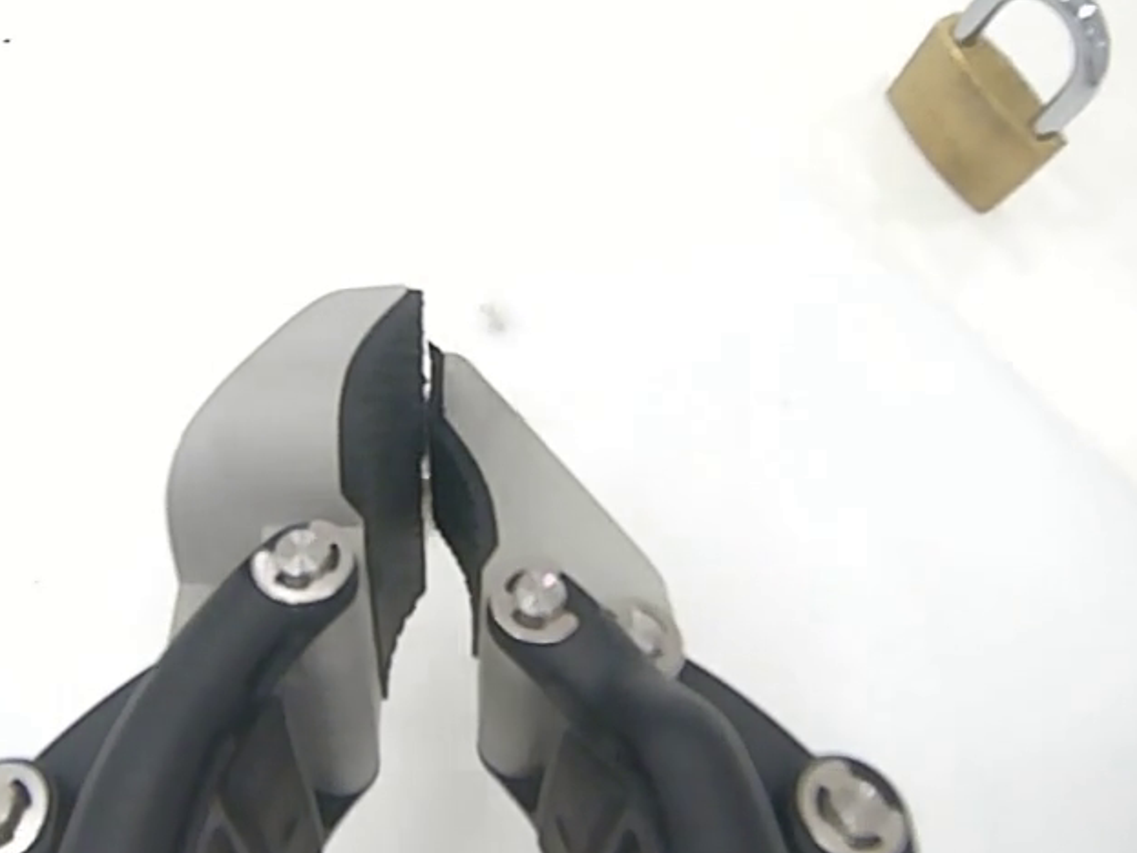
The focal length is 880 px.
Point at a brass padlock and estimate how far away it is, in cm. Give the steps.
Position in the image: (959, 97)
Edge pixels: (947, 17), (1063, 133)
Span in the image = √((1063 − 947)² + (133 − 17)²) = 164 px
Physical span ≈ 4.0 cm
Depth = focal length × physical span ÷ span in the image = 880 × 4.0 ÷ 164 = 21.5 cm
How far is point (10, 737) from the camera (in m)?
0.212
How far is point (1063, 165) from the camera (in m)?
0.242
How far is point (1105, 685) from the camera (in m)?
0.202
